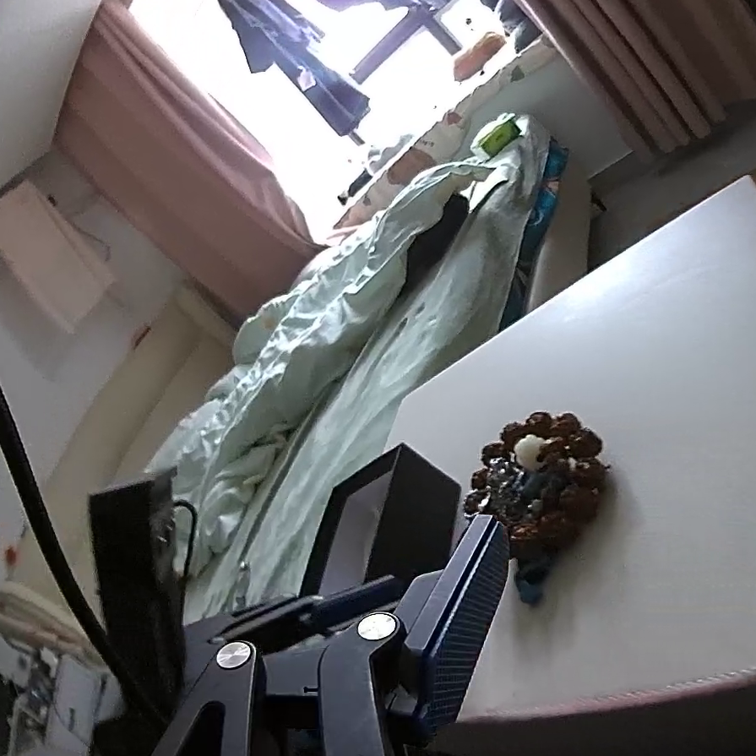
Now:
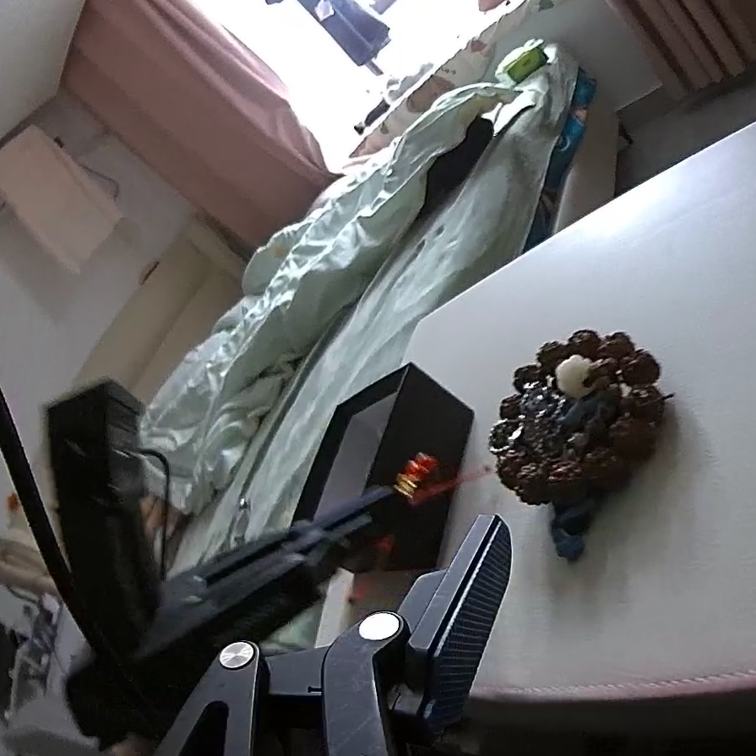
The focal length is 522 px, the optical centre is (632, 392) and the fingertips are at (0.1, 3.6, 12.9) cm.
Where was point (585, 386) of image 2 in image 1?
[539, 461]
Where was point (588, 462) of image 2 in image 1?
[542, 523]
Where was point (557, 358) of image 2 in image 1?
[516, 437]
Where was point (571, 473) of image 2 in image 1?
[529, 533]
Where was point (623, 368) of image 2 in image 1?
[570, 445]
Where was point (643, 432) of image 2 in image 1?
[587, 498]
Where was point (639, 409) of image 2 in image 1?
[583, 478]
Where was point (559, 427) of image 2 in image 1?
[519, 496]
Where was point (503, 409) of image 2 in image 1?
[474, 481]
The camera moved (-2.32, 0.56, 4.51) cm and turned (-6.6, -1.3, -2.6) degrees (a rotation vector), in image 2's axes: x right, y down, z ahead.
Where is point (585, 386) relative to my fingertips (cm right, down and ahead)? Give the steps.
In image 1: (539, 461)
Lens distortion: small
Without the rotation = (539, 461) rotated by (6.6, 1.3, 2.6) degrees = (550, 396)
Parallax in x = 550 - 585 = -35 px
Pixels from centre = 550 - 632 = -82 px
Depth = (focal length × move right - pixels from centre × move ahead) / parallax = (522 × (-2.32) - (-82) × 4.51) / (-35) = (-1211.04 - (-369.82)) / (-35) = -841.22 / (-35) = 24.0 cm
Right of the camera = (x - centre x) × depth / focal length = (585 - 632) × 24.0 / 522 = -2.2 cm
Down from the camera = (y - centre y) × depth / focal length = (386 - 392) × 24.0 / 522 = -0.3 cm
Offset = (right, down, depth) - fingertips = (-2.2, -0.3, 24.0) - (0.1, 3.6, 12.9) = (-2.3, -3.9, 11.1) cm
Would the fingertips close on that exact spot? no
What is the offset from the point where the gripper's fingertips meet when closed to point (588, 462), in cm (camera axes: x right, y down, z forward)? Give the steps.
In image 1: (542, 523)
Lens distortion: too large to triangulate
Depth ≈ 22.4 cm
Right of the camera = (x - centre x) × depth / focal length = (588 - 632) × 22.4 / 522 = -1.9 cm
Down from the camera = (y - centre y) × depth / focal length = (462 - 392) × 22.4 / 522 = 3.0 cm
Offset = (right, down, depth) - fingertips = (-1.9, 3.0, 22.4) - (0.1, 3.6, 12.9) = (-2.0, -0.6, 9.5) cm
Would the fingertips close on that exact spot? no
